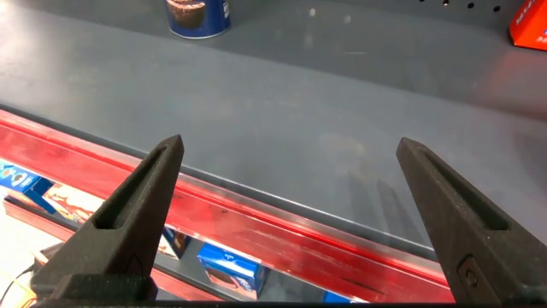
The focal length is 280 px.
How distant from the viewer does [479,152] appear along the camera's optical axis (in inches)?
7.04

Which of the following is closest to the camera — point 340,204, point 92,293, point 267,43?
point 92,293

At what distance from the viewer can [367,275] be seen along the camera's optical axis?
6.03 inches

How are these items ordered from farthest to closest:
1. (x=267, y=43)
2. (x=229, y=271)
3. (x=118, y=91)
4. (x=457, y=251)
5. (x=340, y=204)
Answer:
(x=229, y=271) → (x=267, y=43) → (x=118, y=91) → (x=340, y=204) → (x=457, y=251)

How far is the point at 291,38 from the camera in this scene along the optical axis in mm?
269

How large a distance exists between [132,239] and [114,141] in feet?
0.444

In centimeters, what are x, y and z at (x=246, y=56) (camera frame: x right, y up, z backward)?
(-2.3, 8.6, -24.8)

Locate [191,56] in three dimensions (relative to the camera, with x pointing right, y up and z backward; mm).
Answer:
(-72, 87, -250)

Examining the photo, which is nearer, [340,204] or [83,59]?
[340,204]

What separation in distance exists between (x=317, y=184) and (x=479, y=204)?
9.0 centimetres

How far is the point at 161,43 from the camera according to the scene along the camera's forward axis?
10.32 inches

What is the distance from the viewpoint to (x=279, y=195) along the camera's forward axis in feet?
0.527

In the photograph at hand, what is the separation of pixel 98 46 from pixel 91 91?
0.225ft

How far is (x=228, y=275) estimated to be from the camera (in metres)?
0.452

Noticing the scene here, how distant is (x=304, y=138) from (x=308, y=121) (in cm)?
1.6

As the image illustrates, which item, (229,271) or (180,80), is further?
(229,271)

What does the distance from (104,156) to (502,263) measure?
20.6cm

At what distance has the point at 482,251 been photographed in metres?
0.071

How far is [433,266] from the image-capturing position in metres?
0.140

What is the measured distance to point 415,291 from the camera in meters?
0.147

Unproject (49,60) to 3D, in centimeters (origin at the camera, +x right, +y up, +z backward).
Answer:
(-19.8, 8.3, -24.7)

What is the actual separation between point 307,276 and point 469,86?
19.7 centimetres

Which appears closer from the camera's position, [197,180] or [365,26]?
[197,180]
